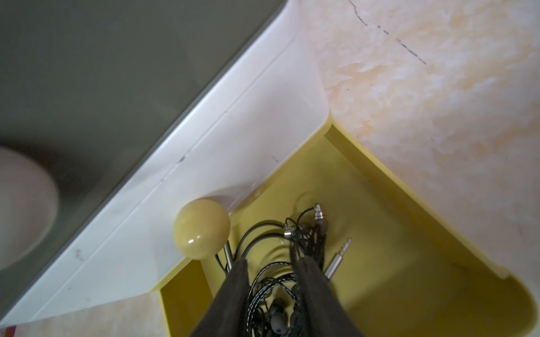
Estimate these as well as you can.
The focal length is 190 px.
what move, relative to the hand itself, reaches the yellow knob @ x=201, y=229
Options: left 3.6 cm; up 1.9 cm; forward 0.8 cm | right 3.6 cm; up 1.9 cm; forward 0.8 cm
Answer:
left 3.6 cm; up 1.9 cm; forward 0.8 cm
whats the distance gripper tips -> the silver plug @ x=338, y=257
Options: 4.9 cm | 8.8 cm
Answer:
8.8 cm
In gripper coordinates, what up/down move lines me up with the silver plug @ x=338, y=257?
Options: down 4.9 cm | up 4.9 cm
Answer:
down 4.9 cm
